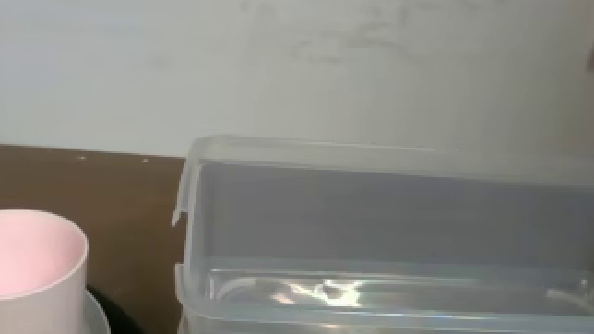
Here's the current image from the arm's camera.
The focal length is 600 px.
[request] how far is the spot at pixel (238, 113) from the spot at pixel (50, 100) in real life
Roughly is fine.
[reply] 19 centimetres.
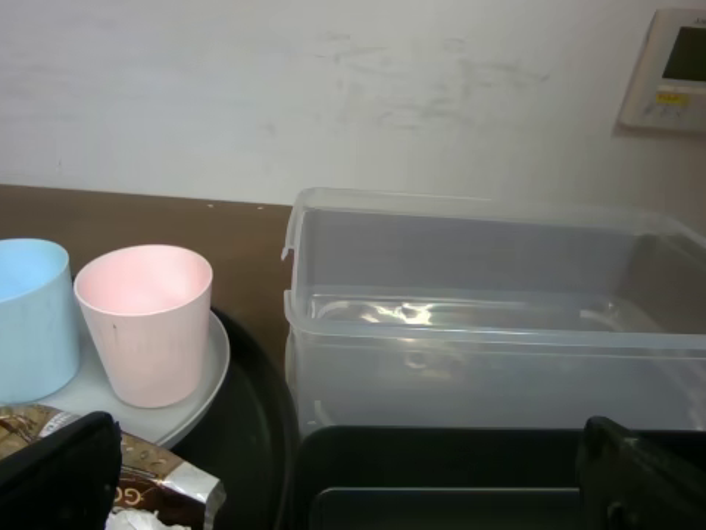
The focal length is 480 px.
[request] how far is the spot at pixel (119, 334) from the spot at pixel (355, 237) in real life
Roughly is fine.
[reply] 21 centimetres.
